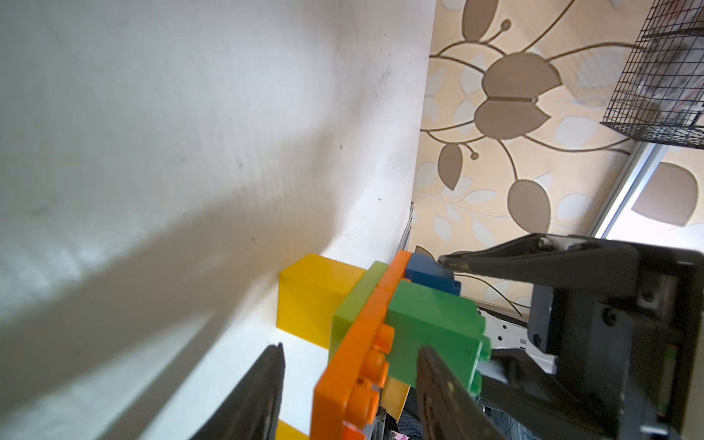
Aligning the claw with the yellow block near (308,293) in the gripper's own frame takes 2.1 cm left and 0.2 cm up.
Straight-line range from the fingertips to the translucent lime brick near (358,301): 2.2 cm.
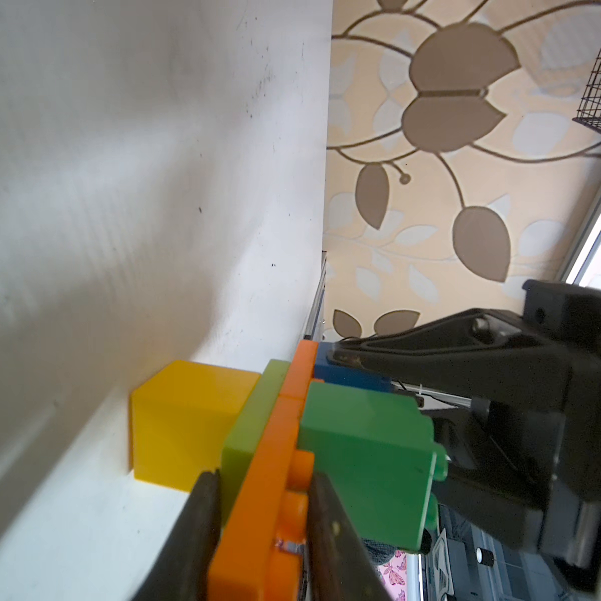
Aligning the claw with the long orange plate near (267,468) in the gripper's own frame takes 0.1 cm right and 1.8 cm up.
